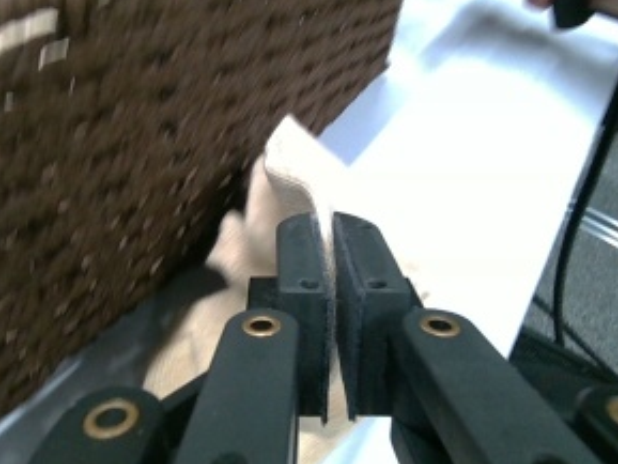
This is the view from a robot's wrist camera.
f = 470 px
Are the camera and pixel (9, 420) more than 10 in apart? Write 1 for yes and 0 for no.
0
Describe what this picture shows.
A black robot gripper pinches a piece of cream-coloured cloth beside a dark brown woven surface, with a white tabletop next to it.
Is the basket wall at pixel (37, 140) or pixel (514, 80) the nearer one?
the basket wall at pixel (37, 140)
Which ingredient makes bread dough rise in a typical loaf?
Yeast
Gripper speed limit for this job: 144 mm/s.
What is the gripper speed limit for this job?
The gripper speed limit is 144 mm/s.
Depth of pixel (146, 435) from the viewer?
2.1 in
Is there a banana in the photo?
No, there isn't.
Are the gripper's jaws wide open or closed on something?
Closed on something
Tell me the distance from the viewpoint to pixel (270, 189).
6.1 in
